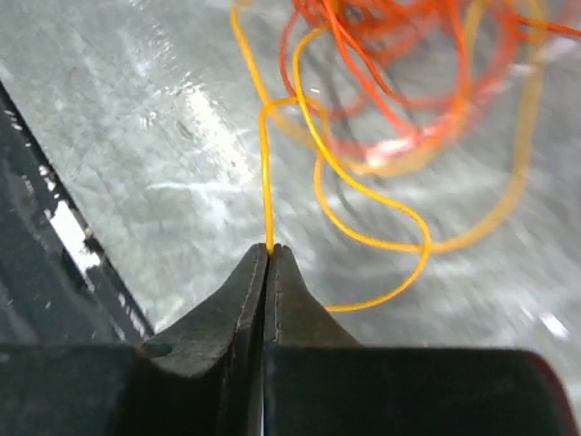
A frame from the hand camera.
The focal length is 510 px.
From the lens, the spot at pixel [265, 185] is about 19.3 cm away.
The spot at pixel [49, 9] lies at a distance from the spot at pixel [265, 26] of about 8.9 cm.
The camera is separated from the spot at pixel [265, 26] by 18.6 cm.
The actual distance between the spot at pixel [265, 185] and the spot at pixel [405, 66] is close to 6.8 cm.
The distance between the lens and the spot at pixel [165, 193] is 19.9 cm.
